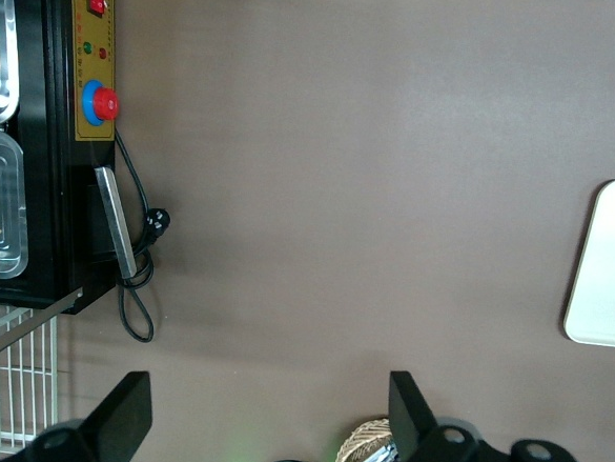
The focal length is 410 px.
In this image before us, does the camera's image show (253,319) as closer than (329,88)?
No

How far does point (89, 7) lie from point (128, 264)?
1.065 ft

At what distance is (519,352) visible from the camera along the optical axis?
25.37 inches

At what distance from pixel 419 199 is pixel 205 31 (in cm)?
38.8

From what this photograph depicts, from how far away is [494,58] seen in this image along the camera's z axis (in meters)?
0.553

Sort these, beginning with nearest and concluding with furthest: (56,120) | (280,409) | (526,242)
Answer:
(56,120) < (526,242) < (280,409)

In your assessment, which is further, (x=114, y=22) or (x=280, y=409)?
(x=280, y=409)

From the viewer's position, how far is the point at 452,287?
2.056 ft

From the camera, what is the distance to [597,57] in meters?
0.547

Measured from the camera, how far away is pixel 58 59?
1.510ft

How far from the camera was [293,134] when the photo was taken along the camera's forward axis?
1.934 ft

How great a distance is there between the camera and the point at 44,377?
0.697 metres

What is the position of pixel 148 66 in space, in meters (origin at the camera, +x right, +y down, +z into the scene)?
(-0.226, -0.234, 0.581)

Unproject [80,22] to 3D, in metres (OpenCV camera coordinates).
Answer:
(-0.269, -0.247, 0.483)

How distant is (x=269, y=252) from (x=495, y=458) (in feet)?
1.797

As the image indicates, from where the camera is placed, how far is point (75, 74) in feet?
1.581

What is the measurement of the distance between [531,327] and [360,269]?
0.943ft

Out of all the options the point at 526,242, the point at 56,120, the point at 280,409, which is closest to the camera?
the point at 56,120

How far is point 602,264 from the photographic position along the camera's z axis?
1.975ft

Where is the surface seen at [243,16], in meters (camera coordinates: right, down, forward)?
(-0.088, -0.297, 0.562)

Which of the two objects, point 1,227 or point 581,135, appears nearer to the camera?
point 1,227

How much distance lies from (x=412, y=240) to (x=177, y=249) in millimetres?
364

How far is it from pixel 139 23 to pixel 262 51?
0.177m
